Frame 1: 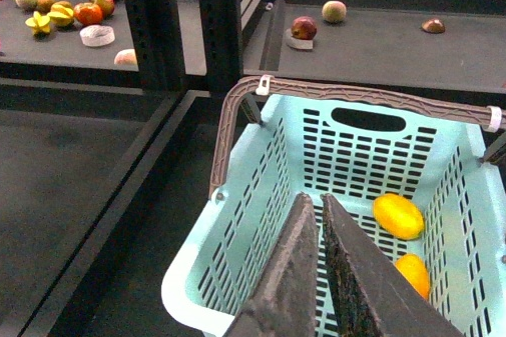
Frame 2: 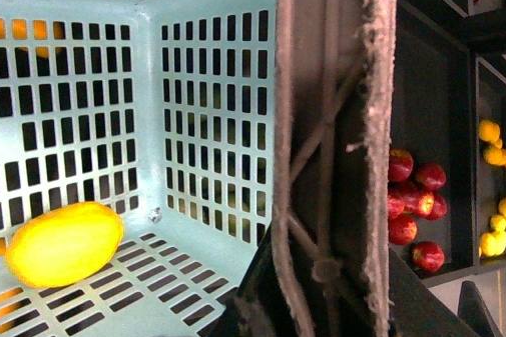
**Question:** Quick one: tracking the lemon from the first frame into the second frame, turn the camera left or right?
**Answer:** left

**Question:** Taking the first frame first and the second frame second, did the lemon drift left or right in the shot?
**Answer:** left

